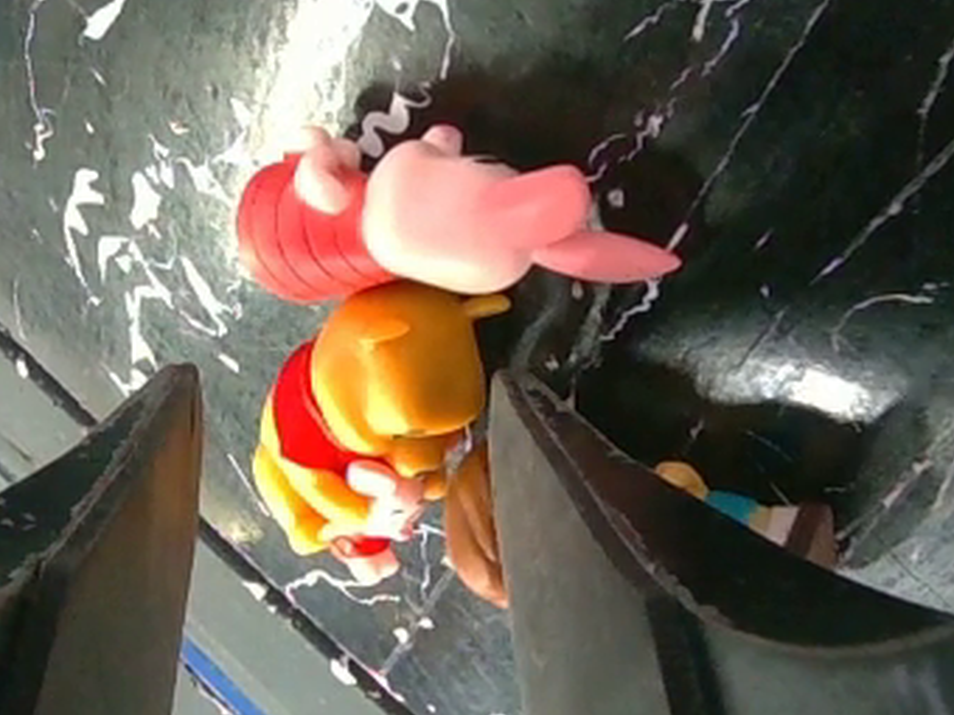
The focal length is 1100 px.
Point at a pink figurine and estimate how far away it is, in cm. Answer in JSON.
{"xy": [447, 220], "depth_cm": 13.3}
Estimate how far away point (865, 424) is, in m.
0.128
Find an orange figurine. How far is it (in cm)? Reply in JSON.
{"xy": [374, 402], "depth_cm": 15.1}
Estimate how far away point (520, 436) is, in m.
0.117
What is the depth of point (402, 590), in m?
0.219
